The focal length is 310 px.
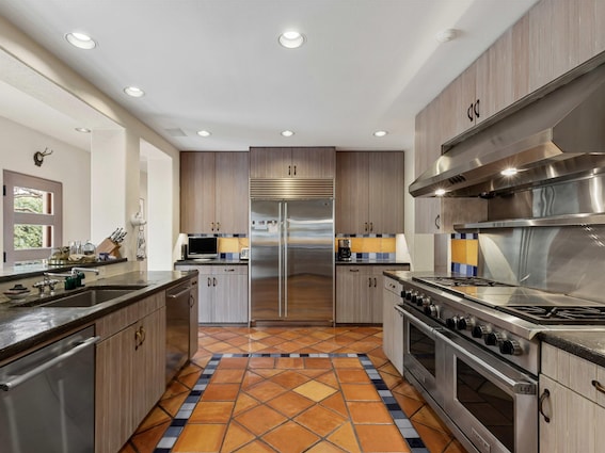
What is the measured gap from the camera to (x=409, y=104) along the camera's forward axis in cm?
294

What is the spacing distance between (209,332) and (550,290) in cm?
360

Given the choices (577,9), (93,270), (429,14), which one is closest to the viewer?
(577,9)

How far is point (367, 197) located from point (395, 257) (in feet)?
3.41

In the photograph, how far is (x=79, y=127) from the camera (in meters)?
3.74

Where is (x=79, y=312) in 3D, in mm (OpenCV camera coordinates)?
(-1066, 413, 1459)

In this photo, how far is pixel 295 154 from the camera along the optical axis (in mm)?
4362

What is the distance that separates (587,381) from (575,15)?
1.53 m

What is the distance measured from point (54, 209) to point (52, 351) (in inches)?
158

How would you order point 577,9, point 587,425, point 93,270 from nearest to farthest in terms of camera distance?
1. point 587,425
2. point 577,9
3. point 93,270

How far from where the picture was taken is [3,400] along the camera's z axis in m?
1.00

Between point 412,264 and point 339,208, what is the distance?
127cm

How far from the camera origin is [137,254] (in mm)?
3259

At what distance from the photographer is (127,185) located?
2993 mm

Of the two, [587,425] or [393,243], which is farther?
[393,243]

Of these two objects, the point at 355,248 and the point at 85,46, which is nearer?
the point at 85,46

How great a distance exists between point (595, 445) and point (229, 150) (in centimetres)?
444

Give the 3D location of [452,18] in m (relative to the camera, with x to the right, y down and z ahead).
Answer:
(0.83, -1.15, 1.77)

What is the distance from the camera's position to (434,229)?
284 cm

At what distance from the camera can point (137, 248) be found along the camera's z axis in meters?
3.25

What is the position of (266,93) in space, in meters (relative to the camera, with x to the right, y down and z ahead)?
(-0.32, -1.15, 2.71)

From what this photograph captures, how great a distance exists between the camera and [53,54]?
2.06 m

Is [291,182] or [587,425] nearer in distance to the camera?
[587,425]
